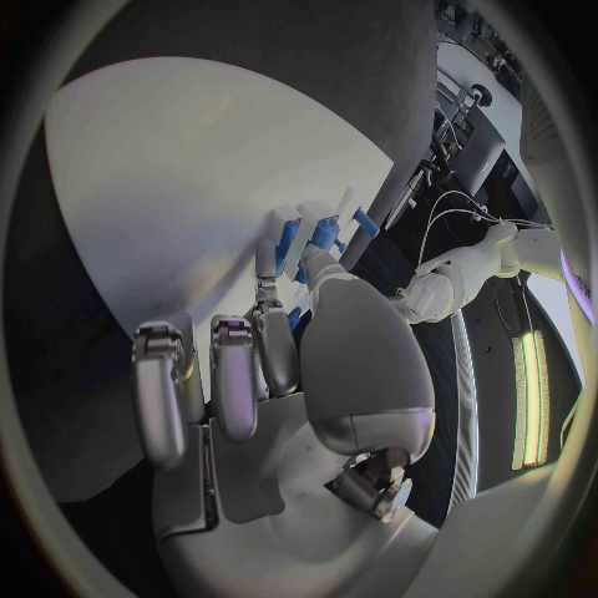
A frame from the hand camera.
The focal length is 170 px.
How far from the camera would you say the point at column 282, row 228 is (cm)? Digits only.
11.3
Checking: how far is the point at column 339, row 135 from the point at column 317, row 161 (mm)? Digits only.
28
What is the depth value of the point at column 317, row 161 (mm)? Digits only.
110
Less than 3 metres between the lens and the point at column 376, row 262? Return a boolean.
True
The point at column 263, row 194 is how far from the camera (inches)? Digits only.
3.8
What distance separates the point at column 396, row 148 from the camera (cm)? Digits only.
21.4
